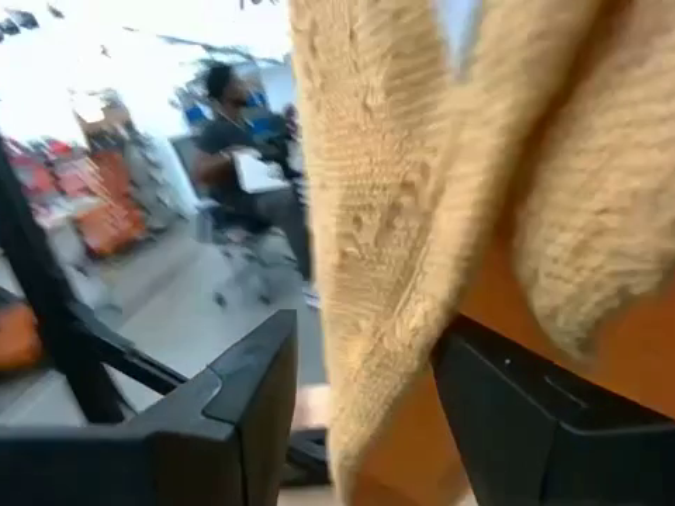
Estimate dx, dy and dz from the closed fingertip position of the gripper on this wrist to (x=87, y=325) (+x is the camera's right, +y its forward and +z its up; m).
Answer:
(-0.267, 0.352, -0.057)

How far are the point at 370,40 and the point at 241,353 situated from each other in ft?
0.227

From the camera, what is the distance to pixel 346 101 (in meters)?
0.104

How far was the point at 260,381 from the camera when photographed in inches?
2.61

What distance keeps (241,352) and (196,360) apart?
2.424m

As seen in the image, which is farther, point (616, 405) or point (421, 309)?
point (421, 309)

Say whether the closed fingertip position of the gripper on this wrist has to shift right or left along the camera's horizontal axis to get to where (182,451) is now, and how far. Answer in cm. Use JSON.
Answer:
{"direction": "left", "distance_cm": 2.0}

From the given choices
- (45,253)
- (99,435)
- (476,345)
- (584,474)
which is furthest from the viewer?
(45,253)

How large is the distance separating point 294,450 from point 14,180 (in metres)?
0.387

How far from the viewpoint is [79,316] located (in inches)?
17.93

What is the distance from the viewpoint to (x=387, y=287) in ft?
0.345

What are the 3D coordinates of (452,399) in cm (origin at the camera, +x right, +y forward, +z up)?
(2.3, 9.3, -3.0)

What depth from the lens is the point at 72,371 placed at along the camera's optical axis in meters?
0.470

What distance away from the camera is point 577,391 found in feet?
0.215

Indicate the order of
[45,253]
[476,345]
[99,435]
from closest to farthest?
[99,435] → [476,345] → [45,253]

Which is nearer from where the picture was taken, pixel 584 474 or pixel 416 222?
pixel 584 474

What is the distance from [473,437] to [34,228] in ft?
1.567

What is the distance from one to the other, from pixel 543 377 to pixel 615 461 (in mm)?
20

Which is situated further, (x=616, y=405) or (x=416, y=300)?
(x=416, y=300)

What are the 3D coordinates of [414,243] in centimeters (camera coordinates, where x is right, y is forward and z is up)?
(1.7, 10.0, 0.2)

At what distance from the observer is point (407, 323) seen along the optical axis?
0.103 meters

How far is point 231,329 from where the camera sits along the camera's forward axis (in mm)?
2552

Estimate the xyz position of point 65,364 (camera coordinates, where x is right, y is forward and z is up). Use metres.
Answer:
(-0.286, 0.466, -0.118)

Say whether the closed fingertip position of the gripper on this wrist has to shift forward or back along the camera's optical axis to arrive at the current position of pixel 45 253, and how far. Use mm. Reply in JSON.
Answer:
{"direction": "forward", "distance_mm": 329}

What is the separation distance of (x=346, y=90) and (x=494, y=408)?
0.073 m

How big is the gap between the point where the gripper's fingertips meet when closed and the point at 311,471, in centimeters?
43.1

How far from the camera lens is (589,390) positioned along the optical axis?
6.6 cm
